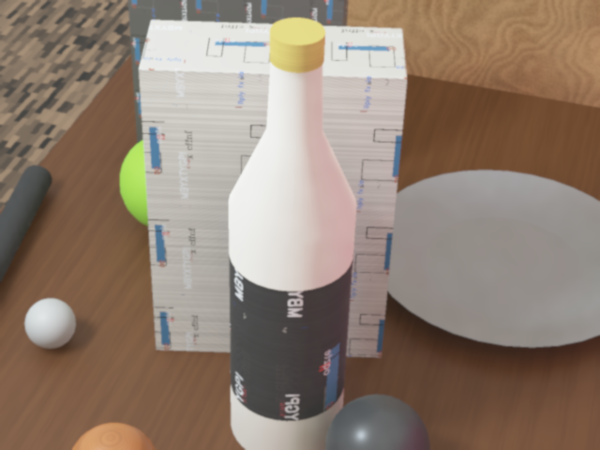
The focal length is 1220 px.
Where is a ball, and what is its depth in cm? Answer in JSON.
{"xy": [50, 323], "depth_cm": 86.4}
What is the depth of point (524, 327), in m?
0.90
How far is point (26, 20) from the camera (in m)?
2.65
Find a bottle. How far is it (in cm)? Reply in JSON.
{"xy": [290, 261], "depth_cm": 70.2}
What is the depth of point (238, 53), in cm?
76.2
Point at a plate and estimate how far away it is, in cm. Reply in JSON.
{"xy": [499, 258], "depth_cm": 97.8}
